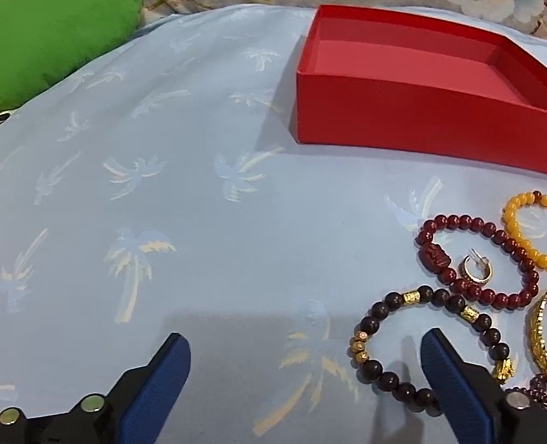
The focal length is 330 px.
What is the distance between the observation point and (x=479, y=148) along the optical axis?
18.2 cm

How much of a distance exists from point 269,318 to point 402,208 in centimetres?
9.4

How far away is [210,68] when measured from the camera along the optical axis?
12.05 inches

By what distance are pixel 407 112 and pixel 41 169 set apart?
0.278m

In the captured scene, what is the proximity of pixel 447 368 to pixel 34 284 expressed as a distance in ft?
0.669

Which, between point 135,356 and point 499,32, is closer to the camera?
point 135,356

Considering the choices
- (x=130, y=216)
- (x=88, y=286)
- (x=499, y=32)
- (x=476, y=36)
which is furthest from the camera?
(x=499, y=32)

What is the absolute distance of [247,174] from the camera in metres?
0.195

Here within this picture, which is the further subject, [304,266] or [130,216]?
[130,216]

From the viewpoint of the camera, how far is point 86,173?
0.213 meters

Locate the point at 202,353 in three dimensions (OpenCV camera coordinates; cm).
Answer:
(-3.0, 5.4, 12.6)

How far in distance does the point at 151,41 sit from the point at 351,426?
47.4cm

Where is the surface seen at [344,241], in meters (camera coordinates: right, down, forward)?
(0.035, 0.009, 0.159)

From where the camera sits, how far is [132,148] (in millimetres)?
225

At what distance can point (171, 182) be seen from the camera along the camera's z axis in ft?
0.645

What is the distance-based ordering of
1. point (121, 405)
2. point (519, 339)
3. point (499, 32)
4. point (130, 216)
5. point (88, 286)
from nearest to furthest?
point (121, 405) < point (519, 339) < point (88, 286) < point (130, 216) < point (499, 32)

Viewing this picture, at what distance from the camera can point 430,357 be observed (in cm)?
9.5

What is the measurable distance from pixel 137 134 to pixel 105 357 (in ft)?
0.559

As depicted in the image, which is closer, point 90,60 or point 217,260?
point 217,260

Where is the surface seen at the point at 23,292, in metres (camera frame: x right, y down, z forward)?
(-0.148, 0.038, 0.150)

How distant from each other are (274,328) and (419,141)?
0.473ft

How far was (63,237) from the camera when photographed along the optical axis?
6.90 inches

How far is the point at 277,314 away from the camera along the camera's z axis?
0.447 feet
